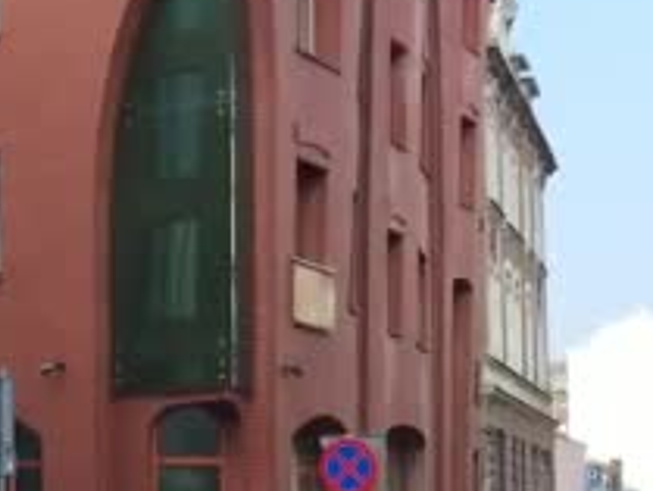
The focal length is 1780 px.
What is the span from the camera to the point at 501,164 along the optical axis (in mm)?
48361

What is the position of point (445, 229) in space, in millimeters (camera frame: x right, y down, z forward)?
(2276, -293, 35135)

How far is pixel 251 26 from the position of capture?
24.4 m

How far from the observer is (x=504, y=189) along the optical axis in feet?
160

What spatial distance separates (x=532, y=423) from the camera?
5131cm

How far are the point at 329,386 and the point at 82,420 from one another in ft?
13.5

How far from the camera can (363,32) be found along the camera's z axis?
29124 mm

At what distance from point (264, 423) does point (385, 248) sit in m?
6.99

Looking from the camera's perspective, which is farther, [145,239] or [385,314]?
[385,314]

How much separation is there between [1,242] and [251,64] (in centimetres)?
420

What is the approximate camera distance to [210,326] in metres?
23.6

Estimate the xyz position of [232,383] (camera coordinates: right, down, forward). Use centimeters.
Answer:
(-122, 180, 2336)

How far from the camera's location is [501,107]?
4809 centimetres

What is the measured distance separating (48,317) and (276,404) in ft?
10.8

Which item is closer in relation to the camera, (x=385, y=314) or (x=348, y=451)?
(x=348, y=451)

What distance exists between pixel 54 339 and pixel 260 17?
5.19 metres

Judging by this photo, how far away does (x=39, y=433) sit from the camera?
23.6 metres

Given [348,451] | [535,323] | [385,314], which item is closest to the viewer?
[348,451]

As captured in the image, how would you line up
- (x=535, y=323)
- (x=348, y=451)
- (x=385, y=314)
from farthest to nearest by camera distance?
1. (x=535, y=323)
2. (x=385, y=314)
3. (x=348, y=451)

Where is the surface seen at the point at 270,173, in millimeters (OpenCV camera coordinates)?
(-756, -960, 24003)

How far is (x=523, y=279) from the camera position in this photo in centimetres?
5210

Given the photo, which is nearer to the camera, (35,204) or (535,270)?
(35,204)

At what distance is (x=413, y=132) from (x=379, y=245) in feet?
12.2
